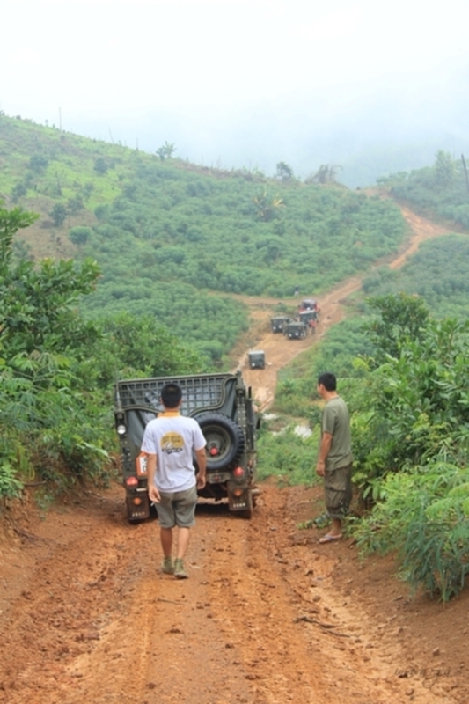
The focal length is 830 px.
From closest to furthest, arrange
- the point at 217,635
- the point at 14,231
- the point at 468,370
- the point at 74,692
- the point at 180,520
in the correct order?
the point at 74,692 → the point at 217,635 → the point at 180,520 → the point at 468,370 → the point at 14,231

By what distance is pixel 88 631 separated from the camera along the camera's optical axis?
230 inches

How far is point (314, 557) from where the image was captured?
29.3ft

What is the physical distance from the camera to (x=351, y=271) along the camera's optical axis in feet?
257

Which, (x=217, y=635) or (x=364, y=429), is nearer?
(x=217, y=635)

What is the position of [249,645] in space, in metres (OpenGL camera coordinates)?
(0.09, -1.81, -5.13)

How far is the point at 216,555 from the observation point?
8.67m

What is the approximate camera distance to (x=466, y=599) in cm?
568

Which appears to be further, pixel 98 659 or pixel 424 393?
pixel 424 393

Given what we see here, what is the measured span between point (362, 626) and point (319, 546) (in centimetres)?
313

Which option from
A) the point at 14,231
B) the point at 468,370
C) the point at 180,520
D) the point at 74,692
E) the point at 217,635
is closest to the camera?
the point at 74,692

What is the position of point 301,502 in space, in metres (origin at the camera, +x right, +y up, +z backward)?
(1.16, -2.60, -14.38)

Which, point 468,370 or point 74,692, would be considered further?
point 468,370

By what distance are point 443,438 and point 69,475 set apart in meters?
7.19

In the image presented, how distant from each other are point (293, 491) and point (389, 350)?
458 centimetres

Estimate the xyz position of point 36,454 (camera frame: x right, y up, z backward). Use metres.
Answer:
(-2.86, -1.48, -11.98)

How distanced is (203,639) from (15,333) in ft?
25.8

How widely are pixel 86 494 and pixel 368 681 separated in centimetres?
972

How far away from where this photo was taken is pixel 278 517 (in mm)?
12680

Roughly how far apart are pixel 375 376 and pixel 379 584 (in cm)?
354

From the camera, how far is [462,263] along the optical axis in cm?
7494

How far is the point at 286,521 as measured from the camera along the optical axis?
12203 mm

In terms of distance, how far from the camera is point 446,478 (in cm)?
654
